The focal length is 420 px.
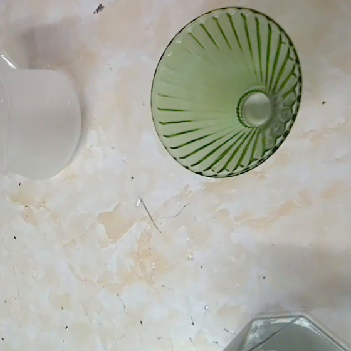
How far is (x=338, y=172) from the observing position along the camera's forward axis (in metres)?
0.301

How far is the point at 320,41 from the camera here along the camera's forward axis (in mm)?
308

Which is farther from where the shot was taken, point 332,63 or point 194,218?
point 194,218

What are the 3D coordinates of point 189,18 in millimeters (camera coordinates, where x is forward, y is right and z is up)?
(358, 10, 125)

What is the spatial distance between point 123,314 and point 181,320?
0.058 metres

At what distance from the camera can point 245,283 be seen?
33.0 cm

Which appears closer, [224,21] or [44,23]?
[224,21]

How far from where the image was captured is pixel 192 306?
0.350 metres

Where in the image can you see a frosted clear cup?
(20, 120)

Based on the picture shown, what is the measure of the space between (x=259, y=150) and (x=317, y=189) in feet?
0.246

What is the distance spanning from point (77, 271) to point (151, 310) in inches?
3.47

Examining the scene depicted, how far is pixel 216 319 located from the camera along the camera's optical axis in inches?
13.36

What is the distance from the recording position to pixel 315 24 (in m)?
0.310

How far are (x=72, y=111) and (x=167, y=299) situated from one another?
0.187 m

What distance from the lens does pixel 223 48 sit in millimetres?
283

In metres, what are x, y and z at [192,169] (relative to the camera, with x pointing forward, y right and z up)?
(0.267, 0.009, 0.004)

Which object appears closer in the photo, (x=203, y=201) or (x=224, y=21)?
(x=224, y=21)

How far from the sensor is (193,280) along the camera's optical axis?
35.0cm

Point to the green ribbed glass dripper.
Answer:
[227,91]
